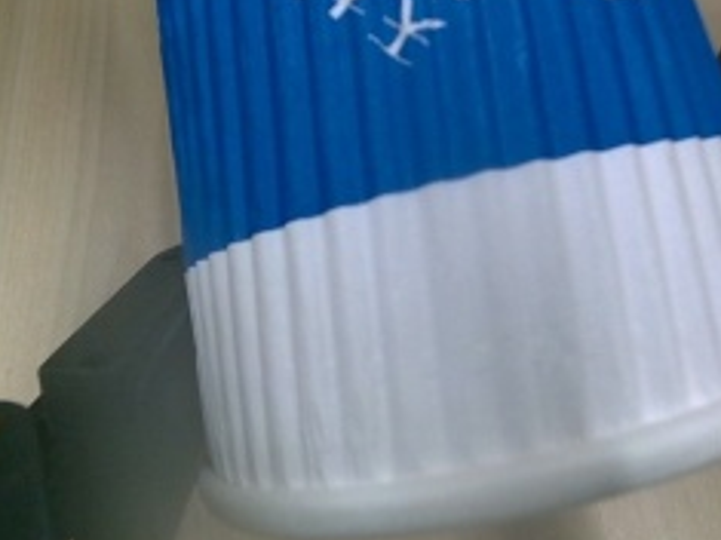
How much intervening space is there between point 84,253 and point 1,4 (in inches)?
4.19

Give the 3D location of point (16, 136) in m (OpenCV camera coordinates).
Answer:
(-0.100, -0.039, 0.202)

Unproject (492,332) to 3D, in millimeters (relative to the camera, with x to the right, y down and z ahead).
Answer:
(9, 4, 47)

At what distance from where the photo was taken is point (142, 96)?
20.4 centimetres

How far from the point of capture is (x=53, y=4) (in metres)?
0.226

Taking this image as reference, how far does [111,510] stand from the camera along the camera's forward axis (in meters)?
0.066

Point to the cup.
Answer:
(461, 173)

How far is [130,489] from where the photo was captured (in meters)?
0.066

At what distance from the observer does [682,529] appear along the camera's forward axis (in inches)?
5.52

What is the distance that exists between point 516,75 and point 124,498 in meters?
0.052

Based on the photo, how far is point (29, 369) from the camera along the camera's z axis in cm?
17.0

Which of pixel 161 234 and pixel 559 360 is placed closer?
pixel 559 360

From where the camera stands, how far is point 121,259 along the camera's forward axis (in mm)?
181

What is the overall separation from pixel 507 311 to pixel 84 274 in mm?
156

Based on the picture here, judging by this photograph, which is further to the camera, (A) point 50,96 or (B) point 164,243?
(A) point 50,96

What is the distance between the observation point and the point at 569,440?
47mm

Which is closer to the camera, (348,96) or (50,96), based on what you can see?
(348,96)

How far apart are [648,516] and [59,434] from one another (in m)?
0.124
